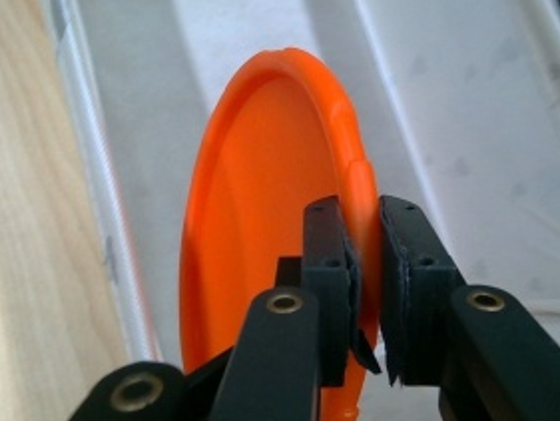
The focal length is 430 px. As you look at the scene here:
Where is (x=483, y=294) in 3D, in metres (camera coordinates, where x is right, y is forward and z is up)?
(0.035, 0.071, -0.014)

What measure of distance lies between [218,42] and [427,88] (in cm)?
19.2

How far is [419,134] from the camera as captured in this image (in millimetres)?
404

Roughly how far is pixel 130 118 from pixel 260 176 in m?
0.199

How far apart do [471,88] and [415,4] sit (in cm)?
9.7

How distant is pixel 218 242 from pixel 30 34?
256 mm

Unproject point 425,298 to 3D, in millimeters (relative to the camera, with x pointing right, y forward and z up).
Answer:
(26, 76, -16)

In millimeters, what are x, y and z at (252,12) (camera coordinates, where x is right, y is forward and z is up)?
(-25, 405, 185)

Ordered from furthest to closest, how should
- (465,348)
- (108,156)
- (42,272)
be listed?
(42,272)
(108,156)
(465,348)

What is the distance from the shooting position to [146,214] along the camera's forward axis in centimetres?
34.8

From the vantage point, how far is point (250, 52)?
0.396 m

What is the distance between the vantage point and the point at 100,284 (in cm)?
32.8

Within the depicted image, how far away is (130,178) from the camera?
13.82 inches

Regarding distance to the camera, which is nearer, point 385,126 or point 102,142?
point 102,142

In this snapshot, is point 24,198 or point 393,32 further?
point 393,32

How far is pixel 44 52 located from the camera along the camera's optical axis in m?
0.356

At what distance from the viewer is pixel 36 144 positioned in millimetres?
340

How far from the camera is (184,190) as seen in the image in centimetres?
35.8

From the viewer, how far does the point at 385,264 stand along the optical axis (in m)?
0.090

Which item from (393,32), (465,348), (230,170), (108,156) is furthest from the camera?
(393,32)

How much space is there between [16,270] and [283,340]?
31.5cm

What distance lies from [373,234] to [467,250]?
0.315 metres

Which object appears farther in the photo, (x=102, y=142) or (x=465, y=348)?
(x=102, y=142)
